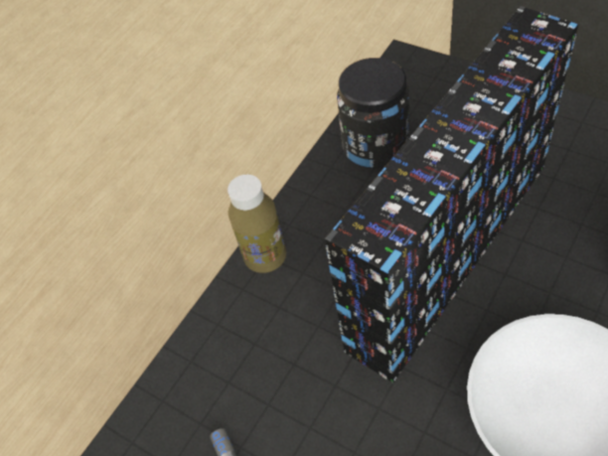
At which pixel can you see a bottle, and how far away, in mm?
(255, 225), 629 mm

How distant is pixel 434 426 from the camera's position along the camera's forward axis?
0.58m

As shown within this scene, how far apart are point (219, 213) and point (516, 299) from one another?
118.4 cm

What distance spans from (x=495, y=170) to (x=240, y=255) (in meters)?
0.27

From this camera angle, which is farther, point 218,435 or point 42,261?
point 42,261

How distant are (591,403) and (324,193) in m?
0.33

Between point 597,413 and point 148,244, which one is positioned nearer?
point 597,413

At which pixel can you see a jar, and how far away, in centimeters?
(373, 110), 68.0 centimeters

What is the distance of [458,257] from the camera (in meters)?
0.60

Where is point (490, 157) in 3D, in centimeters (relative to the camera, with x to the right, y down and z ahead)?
(14.4, -5.4, 53.6)

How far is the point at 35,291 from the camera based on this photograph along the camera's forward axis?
167.7 cm

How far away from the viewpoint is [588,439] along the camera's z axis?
1.826 ft

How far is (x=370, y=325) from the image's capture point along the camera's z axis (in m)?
0.54

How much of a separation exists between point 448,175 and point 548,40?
16.5cm

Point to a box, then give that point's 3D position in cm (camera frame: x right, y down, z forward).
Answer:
(447,193), at (10.1, -2.5, 49.0)

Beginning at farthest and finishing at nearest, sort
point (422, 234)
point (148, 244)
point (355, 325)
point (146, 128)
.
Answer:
1. point (146, 128)
2. point (148, 244)
3. point (355, 325)
4. point (422, 234)

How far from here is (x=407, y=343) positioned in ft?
1.92

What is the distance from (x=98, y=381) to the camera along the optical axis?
1517 millimetres

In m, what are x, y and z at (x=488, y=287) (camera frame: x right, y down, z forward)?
(0.173, 0.056, 0.651)

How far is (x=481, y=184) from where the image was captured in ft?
1.80

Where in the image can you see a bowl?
[551,393]
